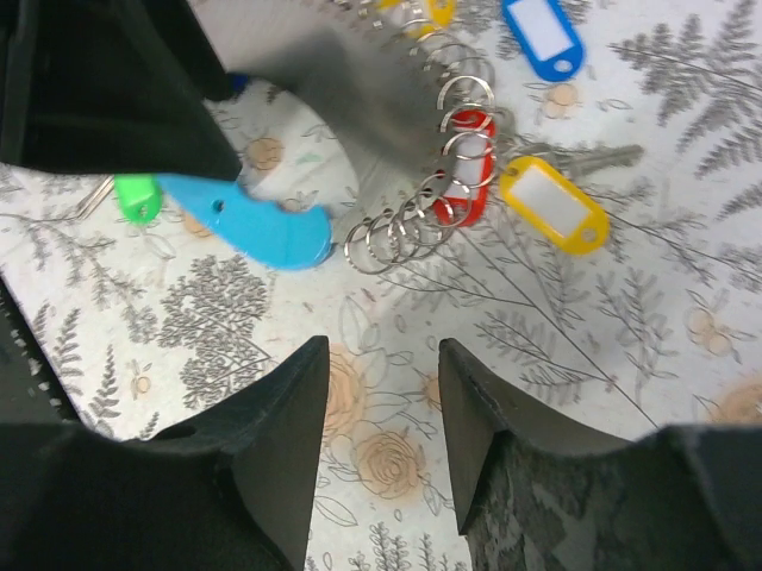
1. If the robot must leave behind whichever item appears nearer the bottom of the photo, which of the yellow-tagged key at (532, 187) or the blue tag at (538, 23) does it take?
the blue tag
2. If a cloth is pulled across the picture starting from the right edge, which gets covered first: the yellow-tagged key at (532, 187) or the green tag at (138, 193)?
the yellow-tagged key
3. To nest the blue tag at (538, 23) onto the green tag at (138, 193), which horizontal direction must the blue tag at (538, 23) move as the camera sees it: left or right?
left
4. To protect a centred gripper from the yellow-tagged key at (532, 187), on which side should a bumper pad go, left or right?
right
